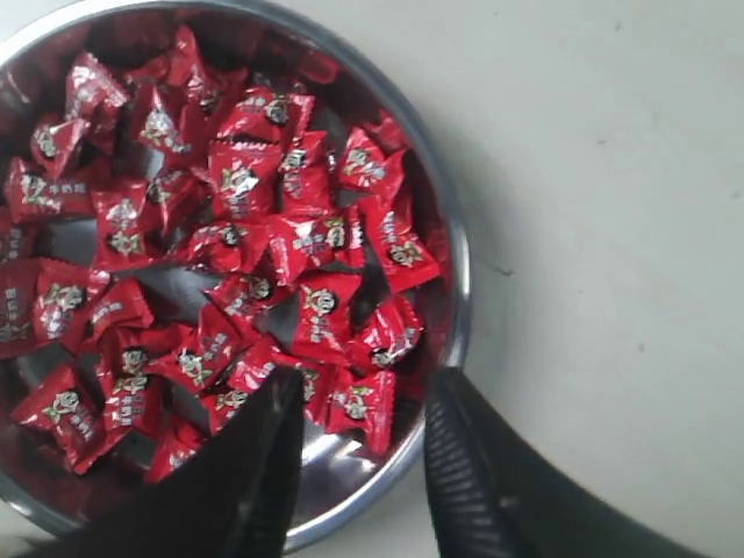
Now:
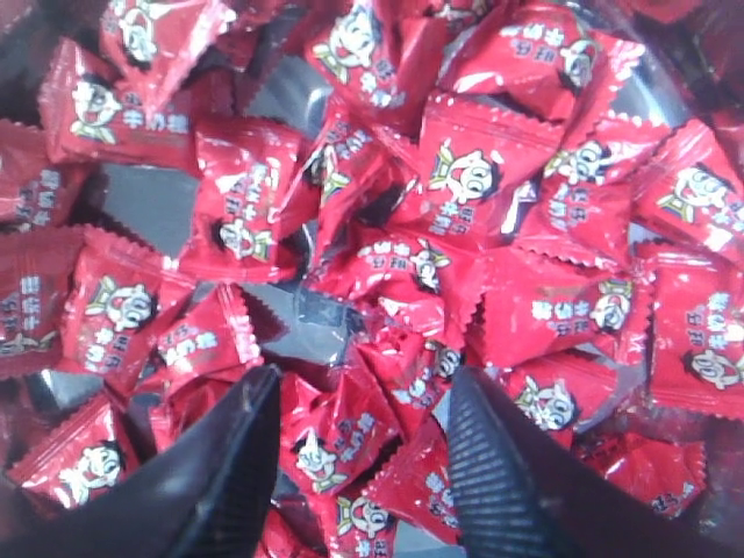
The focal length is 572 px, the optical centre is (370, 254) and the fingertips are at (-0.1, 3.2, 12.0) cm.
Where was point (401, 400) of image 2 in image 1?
[230, 313]
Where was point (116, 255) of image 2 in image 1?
[59, 271]
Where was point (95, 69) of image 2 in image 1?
[31, 168]
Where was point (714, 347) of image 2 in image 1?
[391, 241]
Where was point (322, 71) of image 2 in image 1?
[147, 143]
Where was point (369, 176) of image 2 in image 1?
[184, 191]
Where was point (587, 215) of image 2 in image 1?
[301, 185]
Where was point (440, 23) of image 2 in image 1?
[195, 106]
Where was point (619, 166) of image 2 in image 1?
[309, 157]
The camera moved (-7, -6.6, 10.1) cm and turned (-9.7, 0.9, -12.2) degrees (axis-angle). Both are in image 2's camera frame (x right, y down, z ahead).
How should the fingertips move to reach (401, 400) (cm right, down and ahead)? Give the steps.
Match in image 1: (230, 313)
Lens distortion: small
Without the rotation = (230, 313) rotated by (9.7, -0.9, 12.2) degrees = (221, 185)
Shift in y = 185 − 400 = -215 px
Pixels from centre = 185 − 254 = -69 px
Depth = (focal length × move down − pixels from centre × move ahead) / shift = (572 × (-6.6) − (-69) × 10.1) / (-215) = (-3775.2 − (-696.9)) / (-215) = -3078.3 / (-215) = 14.3 cm
Right of the camera = (x − centre x) × depth / focal length = (401 − 370) × 14.3 / 572 = 0.8 cm
Down from the camera = (y − centre y) × depth / focal length = (400 − 254) × 14.3 / 572 = 3.7 cm
From the fingertips = (right, down, depth) − fingertips = (0.8, 3.7, 14.3) − (-0.1, 3.2, 12.0) = (0.9, 0.5, 2.3) cm
Between the fingers? no
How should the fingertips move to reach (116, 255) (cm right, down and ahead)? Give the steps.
Match in image 1: (59, 271)
Lens distortion: small
Without the rotation = (59, 271) rotated by (9.7, -0.9, 12.2) degrees = (55, 105)
Shift in y = 105 − 255 = -150 px
Pixels from centre = 105 − 254 = -149 px
Depth = (focal length × move down − pixels from centre × move ahead) / shift = (572 × (-6.6) − (-149) × 10.1) / (-150) = (-3775.2 − (-1504.9)) / (-150) = -2270.3 / (-150) = 15.1 cm
Right of the camera = (x − centre x) × depth / focal length = (116 − 370) × 15.1 / 572 = -6.7 cm
Down from the camera = (y − centre y) × depth / focal length = (255 − 254) × 15.1 / 572 = 0.0 cm
From the fingertips = (right, down, depth) − fingertips = (-6.7, 0.0, 15.1) − (-0.1, 3.2, 12.0) = (-6.6, -3.2, 3.1) cm
Between the fingers? no
